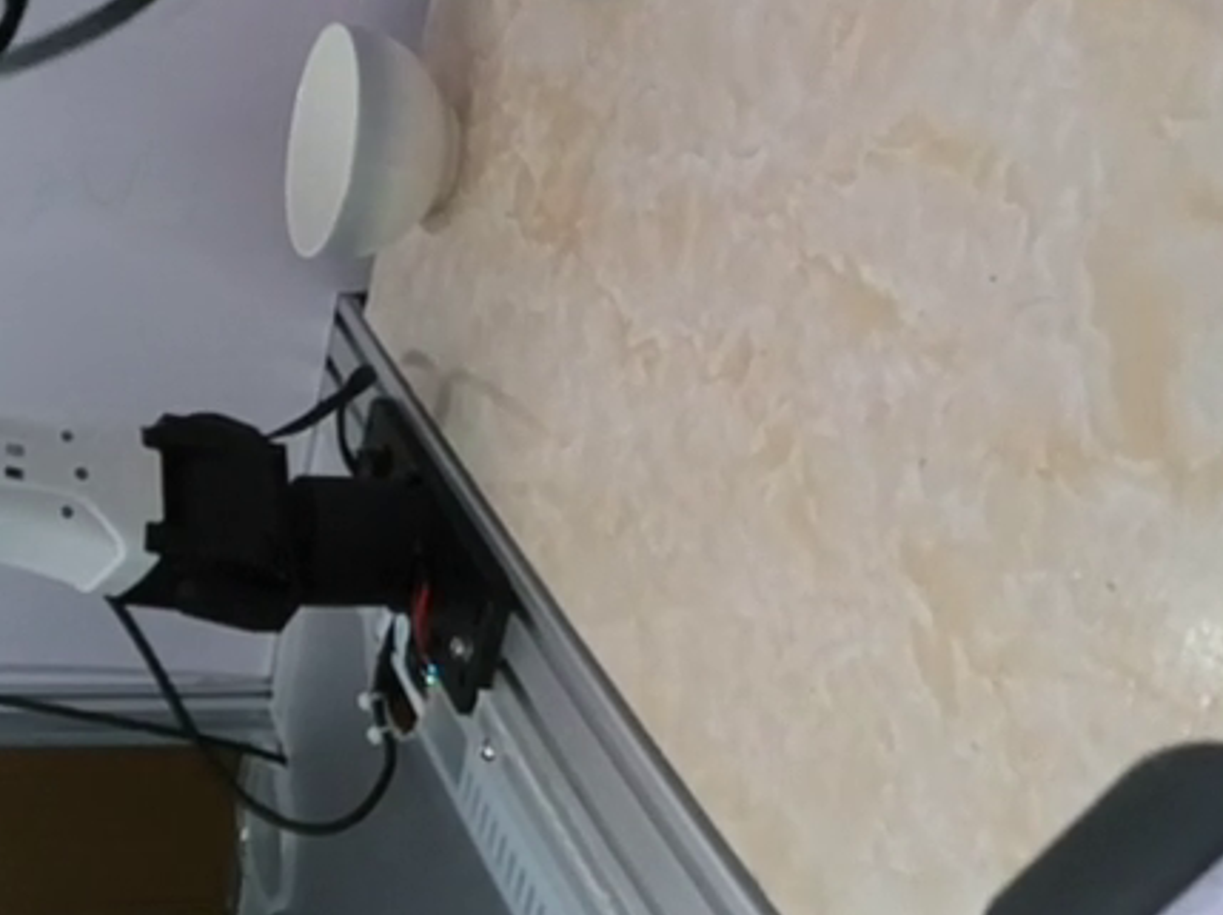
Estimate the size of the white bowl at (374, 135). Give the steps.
Physical span ≈ 10.6 cm
Edges: (365, 254), (383, 36)
Span in the image = sqrt((383 - 365)^2 + (254 - 36)^2) = 219 px
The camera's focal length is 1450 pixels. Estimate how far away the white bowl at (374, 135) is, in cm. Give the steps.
Distance = focal length * physical span / span in the image = 1450 * 10.6 / 219 = 70.2 cm
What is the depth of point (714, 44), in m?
0.511
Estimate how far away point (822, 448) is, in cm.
43.4
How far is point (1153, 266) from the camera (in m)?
0.331
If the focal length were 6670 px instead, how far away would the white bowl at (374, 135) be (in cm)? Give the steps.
Distance = focal length * physical span / span in the image = 6670 * 10.6 / 219 = 322.8 cm
